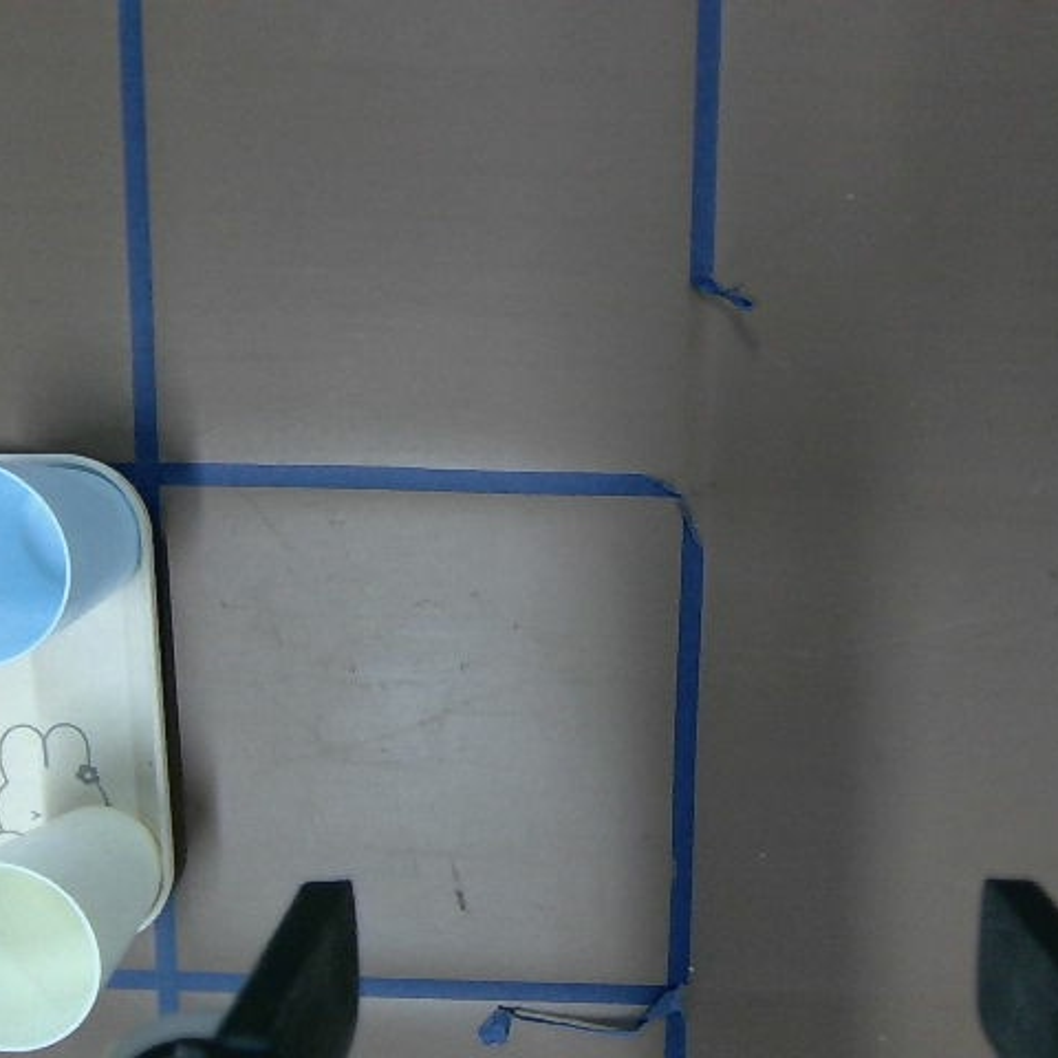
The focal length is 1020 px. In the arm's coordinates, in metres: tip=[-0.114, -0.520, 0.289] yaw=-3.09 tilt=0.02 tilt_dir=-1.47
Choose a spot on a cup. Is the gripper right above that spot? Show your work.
Cup: at (7, 549)
Going straight down, the gripper lands at: (632, 603)
Gap right in the image ≈ -0.270 m
Gap up in the image ≈ 0.032 m
Image right, in the arm's axes = (cos(yaw), sin(yaw)) = (cos(-3.09), sin(-3.09)) = (-0.999, -0.052)
Image up, in the arm's axes = (-sin(yaw), cos(yaw)) = (0.052, -0.999)
Move = gap right × image right + gap up × image up = -0.270 × (-0.999, -0.052) + 0.032 × (0.052, -0.999) = (0.271, -0.018) m
Target = tip + move = (-0.114, -0.520) + (0.271, -0.018) = (0.157, -0.538) m
Distance to move = √(0.271² + (-0.018)²) = 0.272 m
Lined up (within 0.02 m)? 0.272 ≥ 0.02, so no
